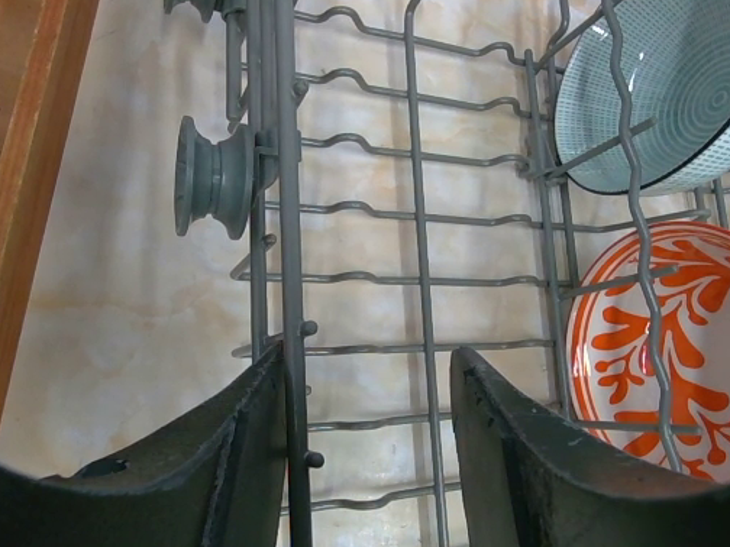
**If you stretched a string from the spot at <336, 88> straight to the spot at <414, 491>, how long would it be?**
6.9 in

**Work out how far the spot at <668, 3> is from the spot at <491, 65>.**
3.2 in

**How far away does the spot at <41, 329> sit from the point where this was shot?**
7.6 in

